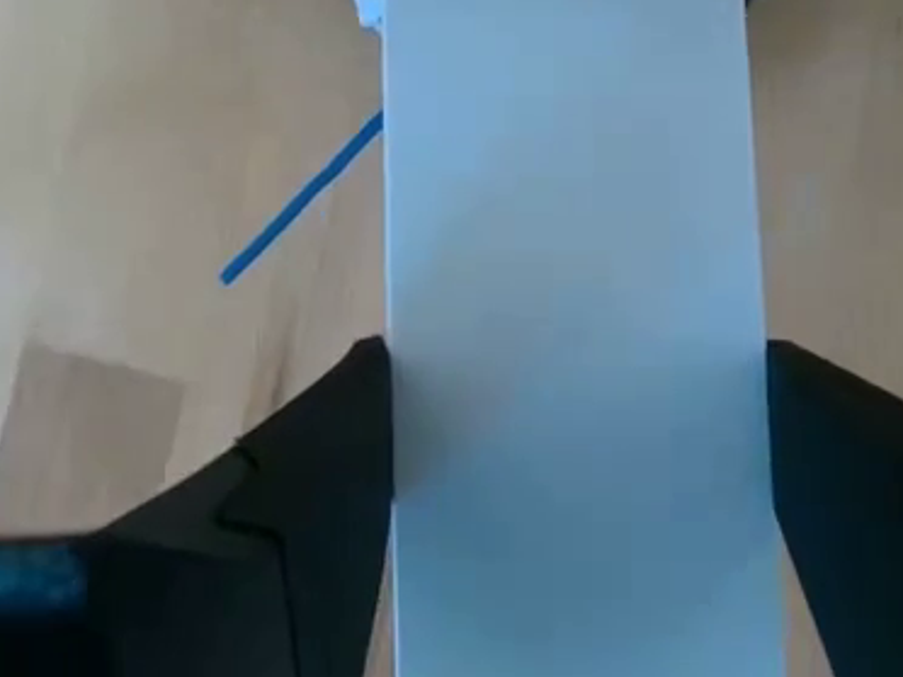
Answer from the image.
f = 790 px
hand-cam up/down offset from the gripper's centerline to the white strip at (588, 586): down 0.013 m
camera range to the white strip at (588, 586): 0.092 m
